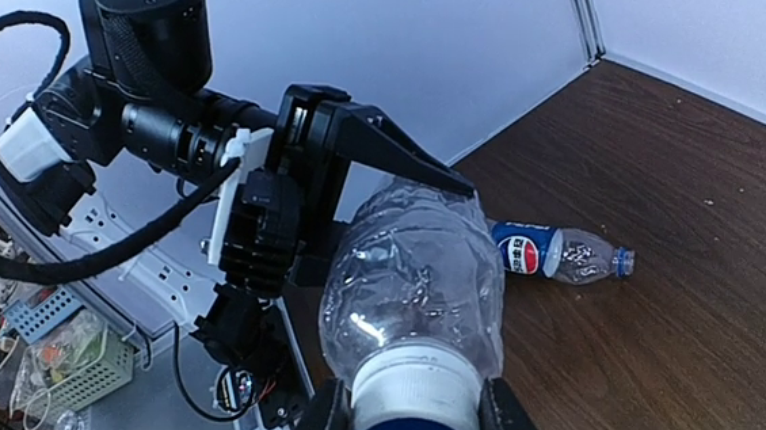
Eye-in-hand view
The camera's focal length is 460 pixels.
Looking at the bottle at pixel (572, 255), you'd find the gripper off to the left in this shot.
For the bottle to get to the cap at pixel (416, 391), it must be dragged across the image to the left.
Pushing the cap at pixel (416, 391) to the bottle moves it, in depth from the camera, farther
